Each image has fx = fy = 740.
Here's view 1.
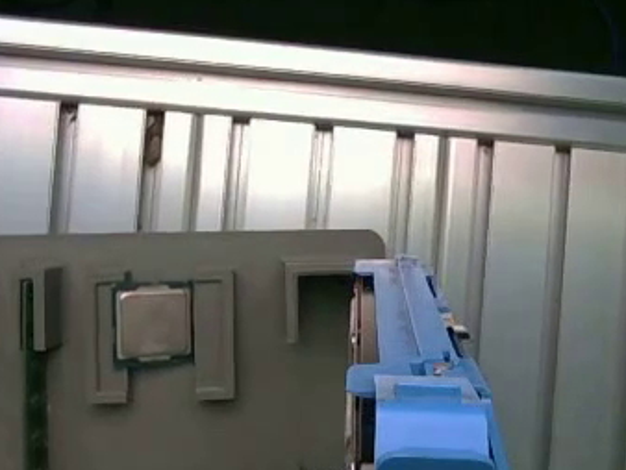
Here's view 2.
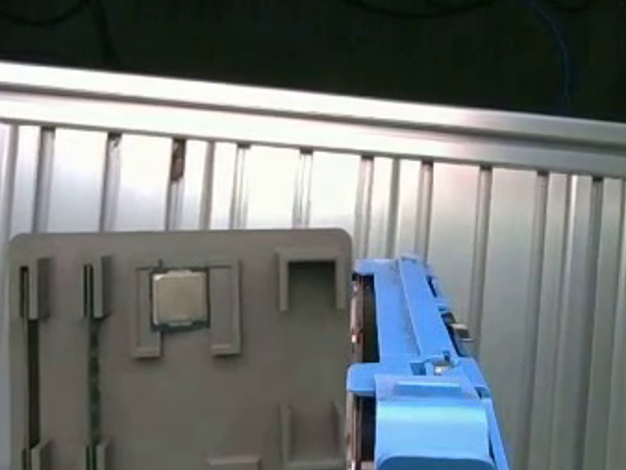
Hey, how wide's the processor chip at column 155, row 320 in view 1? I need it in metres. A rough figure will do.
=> About 0.03 metres across.
